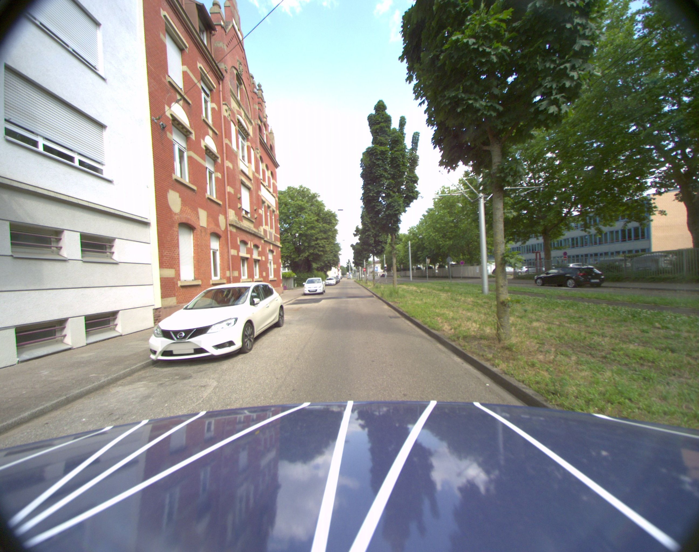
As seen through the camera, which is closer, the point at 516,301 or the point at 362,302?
the point at 516,301

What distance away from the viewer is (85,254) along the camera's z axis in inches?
250

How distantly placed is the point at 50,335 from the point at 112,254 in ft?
8.04

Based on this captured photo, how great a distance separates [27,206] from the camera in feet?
16.6

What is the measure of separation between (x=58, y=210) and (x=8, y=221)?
96 cm

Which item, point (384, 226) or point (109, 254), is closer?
point (109, 254)

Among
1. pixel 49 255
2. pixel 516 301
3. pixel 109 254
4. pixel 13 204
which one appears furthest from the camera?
pixel 516 301

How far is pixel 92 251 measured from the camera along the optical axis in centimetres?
648

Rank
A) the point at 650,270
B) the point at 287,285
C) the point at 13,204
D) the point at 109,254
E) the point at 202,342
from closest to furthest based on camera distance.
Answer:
the point at 202,342 → the point at 13,204 → the point at 109,254 → the point at 650,270 → the point at 287,285

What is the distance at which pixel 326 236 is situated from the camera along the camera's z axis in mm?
39461

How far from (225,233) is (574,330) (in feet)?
48.3

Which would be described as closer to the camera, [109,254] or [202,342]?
[202,342]

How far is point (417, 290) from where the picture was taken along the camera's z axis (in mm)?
19199

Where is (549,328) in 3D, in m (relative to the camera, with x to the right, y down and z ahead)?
(4.94, 1.23, 6.11)

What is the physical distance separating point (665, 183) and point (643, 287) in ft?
28.9

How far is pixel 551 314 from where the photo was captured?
7.65 meters

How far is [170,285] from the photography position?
9.05 m

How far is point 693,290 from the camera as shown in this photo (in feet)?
40.3

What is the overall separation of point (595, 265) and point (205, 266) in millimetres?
28065

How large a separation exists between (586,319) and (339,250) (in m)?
64.2

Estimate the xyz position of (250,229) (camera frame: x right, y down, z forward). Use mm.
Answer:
(-6679, -3254, 16324)

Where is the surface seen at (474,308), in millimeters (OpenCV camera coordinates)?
(4861, 1174, 9622)

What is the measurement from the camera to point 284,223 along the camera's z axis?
3961 centimetres
